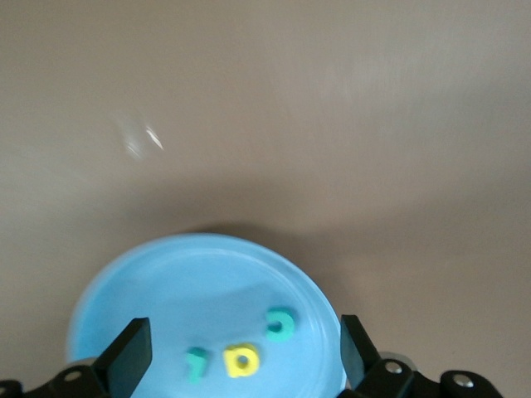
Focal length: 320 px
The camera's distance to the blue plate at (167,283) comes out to 23.8 cm.
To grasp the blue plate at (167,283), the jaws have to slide left.
